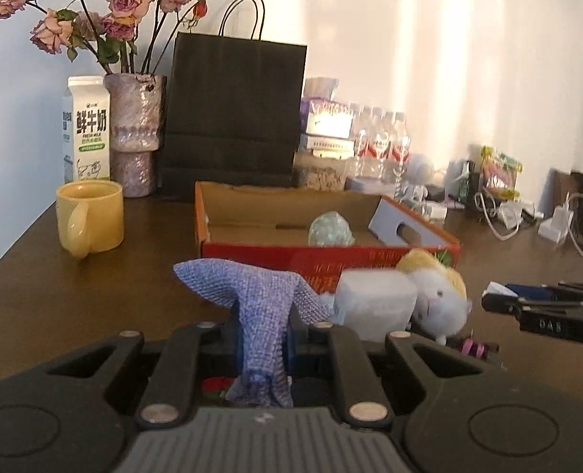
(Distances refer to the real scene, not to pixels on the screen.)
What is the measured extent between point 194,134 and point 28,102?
421 mm

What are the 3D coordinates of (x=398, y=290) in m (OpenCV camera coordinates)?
(0.088, 0.045, 0.281)

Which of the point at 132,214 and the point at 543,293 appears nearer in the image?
the point at 543,293

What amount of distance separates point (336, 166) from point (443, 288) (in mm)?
465

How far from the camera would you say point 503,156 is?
98.4cm

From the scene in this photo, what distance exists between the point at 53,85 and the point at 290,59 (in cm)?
52.4

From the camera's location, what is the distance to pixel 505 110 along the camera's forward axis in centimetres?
95.5

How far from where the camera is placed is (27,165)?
2.148 ft

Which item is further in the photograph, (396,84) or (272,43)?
(396,84)

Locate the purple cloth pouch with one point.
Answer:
[256, 302]

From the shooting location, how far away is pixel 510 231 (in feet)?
2.670

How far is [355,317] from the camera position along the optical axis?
27.2cm

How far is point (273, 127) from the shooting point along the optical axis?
0.673m

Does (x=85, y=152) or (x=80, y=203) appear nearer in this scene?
(x=80, y=203)

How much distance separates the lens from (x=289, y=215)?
1.987 feet

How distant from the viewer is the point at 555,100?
1005 mm

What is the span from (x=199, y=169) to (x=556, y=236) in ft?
3.109

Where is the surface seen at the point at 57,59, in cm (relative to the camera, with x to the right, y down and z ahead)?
(-51.0, -38.8, 58.7)

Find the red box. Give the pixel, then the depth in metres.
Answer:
(315, 254), 0.377 metres
